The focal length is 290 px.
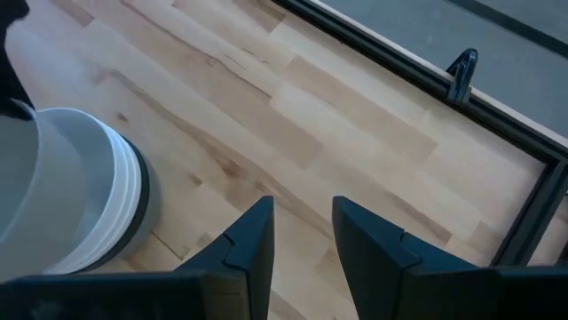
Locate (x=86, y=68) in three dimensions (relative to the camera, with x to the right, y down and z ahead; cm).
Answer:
(-29.7, -13.5, 43.3)

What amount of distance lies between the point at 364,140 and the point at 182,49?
0.977 ft

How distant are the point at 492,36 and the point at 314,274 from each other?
1582 millimetres

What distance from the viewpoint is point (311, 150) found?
37.4cm

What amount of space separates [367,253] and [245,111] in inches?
13.39

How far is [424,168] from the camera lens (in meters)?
0.357

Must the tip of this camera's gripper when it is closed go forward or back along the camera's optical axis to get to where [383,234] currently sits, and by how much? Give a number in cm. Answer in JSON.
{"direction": "back", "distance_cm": 3.4}

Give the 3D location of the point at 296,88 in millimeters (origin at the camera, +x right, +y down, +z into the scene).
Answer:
(19, -97, 401)

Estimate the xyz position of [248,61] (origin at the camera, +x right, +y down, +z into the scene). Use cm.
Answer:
(-5.0, -13.9, 41.8)

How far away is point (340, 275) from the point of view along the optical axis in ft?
1.080

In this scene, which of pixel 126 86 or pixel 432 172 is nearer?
pixel 432 172

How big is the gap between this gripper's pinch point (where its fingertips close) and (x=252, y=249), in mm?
48

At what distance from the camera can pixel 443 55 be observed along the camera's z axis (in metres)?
1.355

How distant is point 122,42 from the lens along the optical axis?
0.443m

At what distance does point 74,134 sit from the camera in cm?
27.5

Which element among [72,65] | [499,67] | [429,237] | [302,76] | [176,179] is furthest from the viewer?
[499,67]

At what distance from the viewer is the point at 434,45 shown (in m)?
1.376

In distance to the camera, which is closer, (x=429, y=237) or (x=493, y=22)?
(x=429, y=237)

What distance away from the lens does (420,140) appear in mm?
367

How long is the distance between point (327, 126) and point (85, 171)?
0.893ft

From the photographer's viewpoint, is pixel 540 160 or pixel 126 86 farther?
pixel 126 86

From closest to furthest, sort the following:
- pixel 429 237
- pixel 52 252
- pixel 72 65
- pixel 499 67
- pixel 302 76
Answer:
pixel 52 252 → pixel 429 237 → pixel 302 76 → pixel 72 65 → pixel 499 67

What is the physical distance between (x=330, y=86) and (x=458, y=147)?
7.10 inches

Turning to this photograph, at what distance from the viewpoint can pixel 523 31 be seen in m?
1.360

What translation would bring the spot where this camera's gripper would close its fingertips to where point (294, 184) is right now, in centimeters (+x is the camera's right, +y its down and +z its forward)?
(0.3, 1.4, 25.4)

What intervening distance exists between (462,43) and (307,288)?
1.499m

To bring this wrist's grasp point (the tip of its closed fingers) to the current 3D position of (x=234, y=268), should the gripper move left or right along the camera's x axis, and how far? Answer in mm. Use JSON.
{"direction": "left", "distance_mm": 20}
